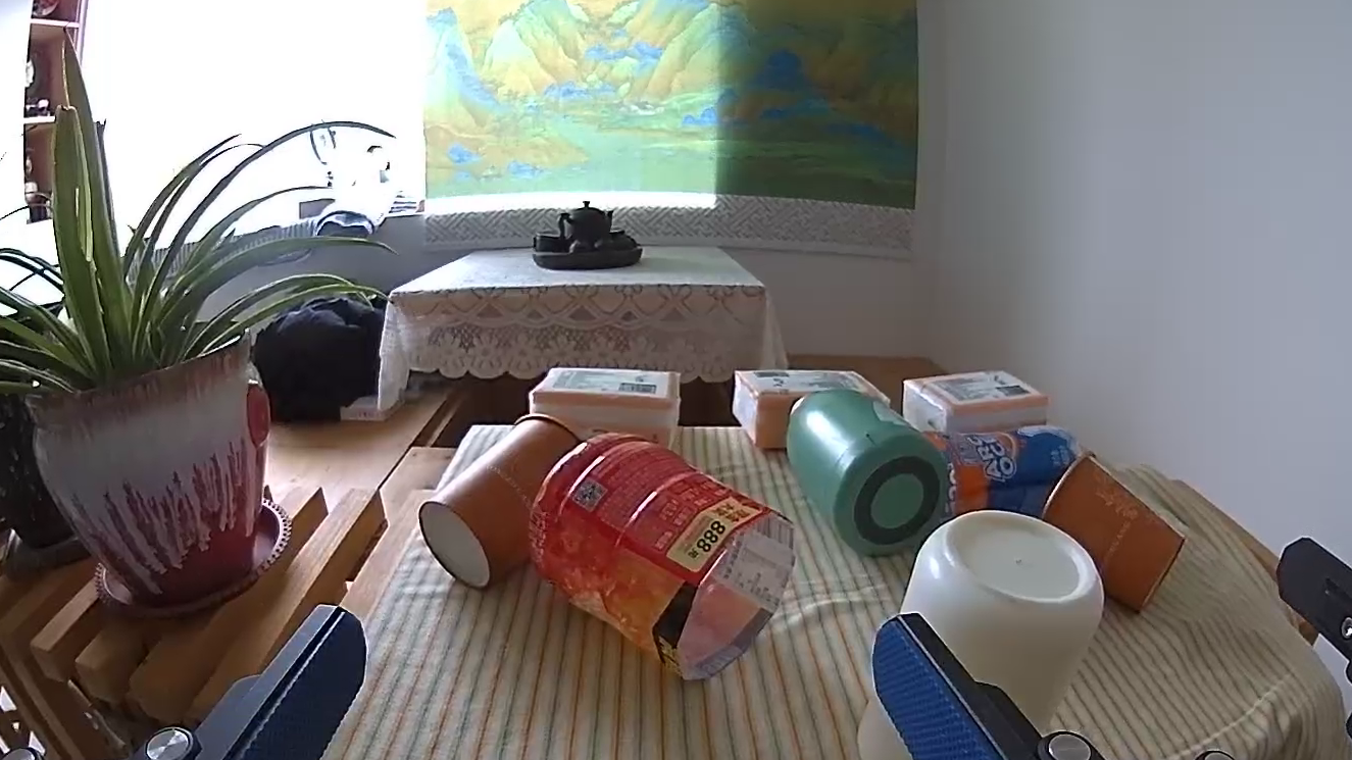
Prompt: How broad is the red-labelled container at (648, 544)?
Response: 7.4 cm

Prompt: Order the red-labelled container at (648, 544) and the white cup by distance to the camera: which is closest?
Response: The white cup

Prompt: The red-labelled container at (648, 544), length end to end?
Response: 11.7 cm

